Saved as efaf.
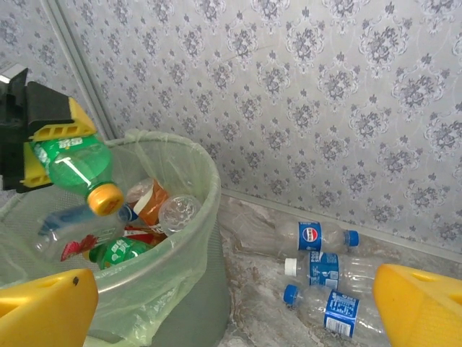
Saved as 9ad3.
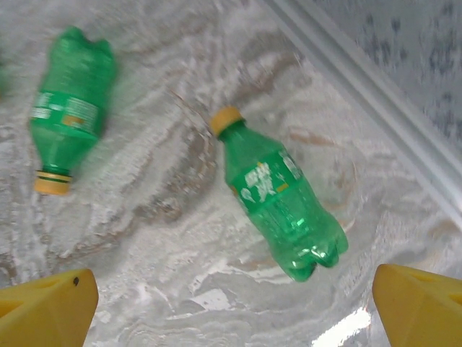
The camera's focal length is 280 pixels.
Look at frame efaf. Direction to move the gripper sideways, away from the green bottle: right.
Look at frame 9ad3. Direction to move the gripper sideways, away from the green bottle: left.
